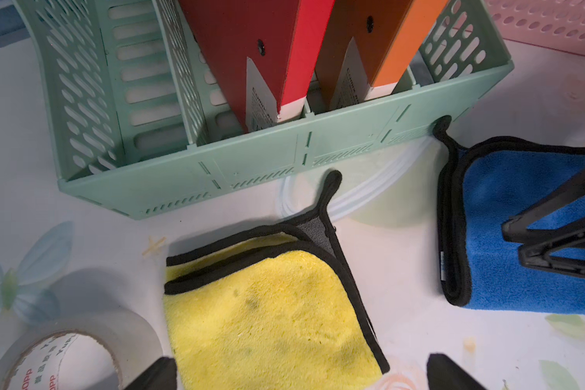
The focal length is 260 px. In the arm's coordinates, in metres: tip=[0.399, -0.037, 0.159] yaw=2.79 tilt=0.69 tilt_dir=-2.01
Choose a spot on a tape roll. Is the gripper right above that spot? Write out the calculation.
Tape roll: pixel (16, 369)
Spot straight below the gripper: (292, 305)
Offset right in the picture ≈ -0.189 m
Offset up in the picture ≈ -0.033 m
Picture right, in the arm's axes = (cos(yaw), sin(yaw)) = (cos(2.79), sin(2.79)) = (-0.939, 0.344)
Picture up, in the arm's axes = (-sin(yaw), cos(yaw)) = (-0.344, -0.939)
Move = offset right * picture right + offset up * picture up = -0.189 * (-0.939, 0.344) + (-0.033) * (-0.344, -0.939) = (0.189, -0.034) m
New position = tip + move = (0.399, -0.037) + (0.189, -0.034) = (0.588, -0.071) m
Distance to move = sqrt(0.189^2 + (-0.034)^2) = 0.192 m
Lined up (within 0.02 m)? 0.192 >= 0.02, so no
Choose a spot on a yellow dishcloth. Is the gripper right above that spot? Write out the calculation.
Yellow dishcloth: pixel (267, 325)
Spot straight below the gripper: (292, 305)
Offset right in the picture ≈ -0.020 m
Offset up in the picture ≈ -0.014 m
Picture right, in the arm's axes = (cos(yaw), sin(yaw)) = (cos(2.79), sin(2.79)) = (-0.939, 0.344)
Picture up, in the arm's axes = (-sin(yaw), cos(yaw)) = (-0.344, -0.939)
Move = offset right * picture right + offset up * picture up = -0.020 * (-0.939, 0.344) + (-0.014) * (-0.344, -0.939) = (0.024, 0.006) m
New position = tip + move = (0.399, -0.037) + (0.024, 0.006) = (0.423, -0.031) m
Distance to move = sqrt(0.024^2 + 0.006^2) = 0.025 m
Lined up (within 0.02 m)? 0.025 >= 0.02, so no
